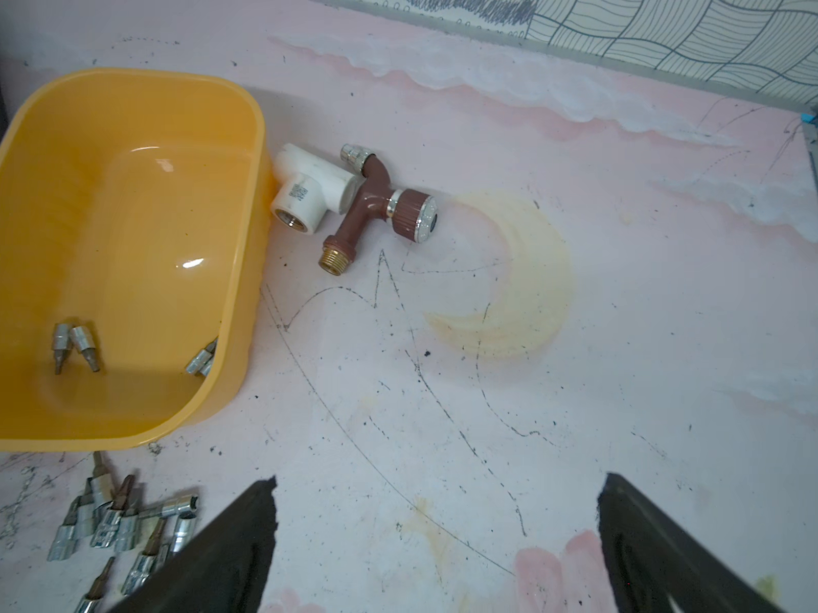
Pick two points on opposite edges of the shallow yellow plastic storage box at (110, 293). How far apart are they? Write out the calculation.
Actual size ≈ 25.0 cm
Opposite edges: (108, 449), (113, 69)
Size in the image = √((113 − 108)² + (449 − 69)²) = 380 px
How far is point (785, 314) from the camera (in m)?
0.32
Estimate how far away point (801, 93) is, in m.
0.43
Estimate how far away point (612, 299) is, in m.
0.31
